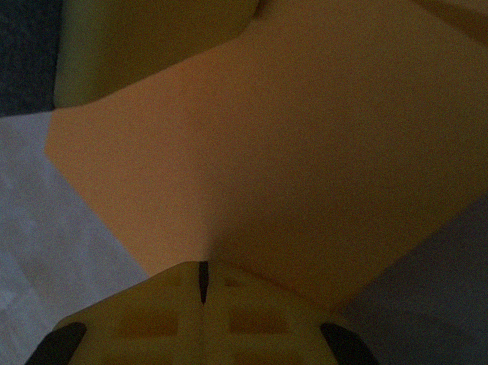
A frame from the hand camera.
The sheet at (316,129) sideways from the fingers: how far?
21mm right
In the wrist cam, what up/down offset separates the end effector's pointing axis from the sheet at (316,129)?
44mm up
